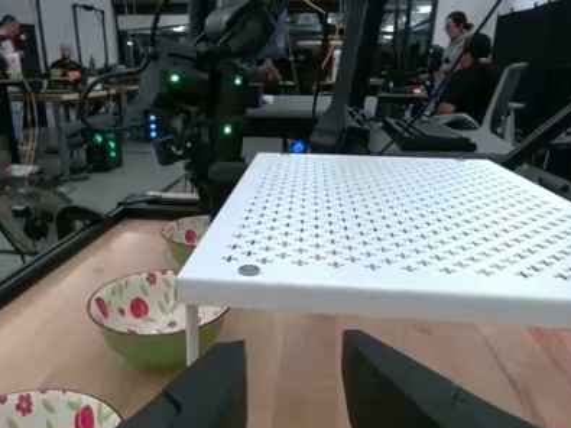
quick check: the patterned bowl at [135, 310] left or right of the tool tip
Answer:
Looks like left.
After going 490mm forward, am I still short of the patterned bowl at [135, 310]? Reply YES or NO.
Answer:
NO
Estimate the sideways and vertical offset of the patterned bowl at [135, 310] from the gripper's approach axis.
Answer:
Go 114mm to the left and 131mm down.
